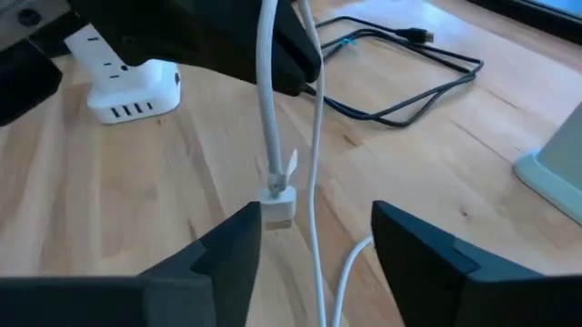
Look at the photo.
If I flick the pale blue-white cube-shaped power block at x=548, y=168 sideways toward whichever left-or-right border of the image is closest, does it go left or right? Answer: Right
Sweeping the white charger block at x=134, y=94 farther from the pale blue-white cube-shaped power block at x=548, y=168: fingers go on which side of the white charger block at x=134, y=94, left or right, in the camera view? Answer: Right
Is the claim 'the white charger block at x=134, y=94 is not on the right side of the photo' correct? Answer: Yes
